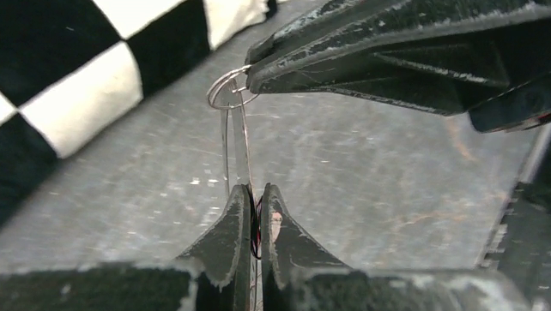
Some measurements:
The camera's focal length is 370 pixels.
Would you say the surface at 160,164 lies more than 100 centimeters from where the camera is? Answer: no
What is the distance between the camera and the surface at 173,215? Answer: Looks like 48.5 centimeters.
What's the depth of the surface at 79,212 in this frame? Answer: The camera is 48.7 centimeters from the surface at 79,212.
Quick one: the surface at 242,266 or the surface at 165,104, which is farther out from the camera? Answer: The surface at 165,104 is further away.
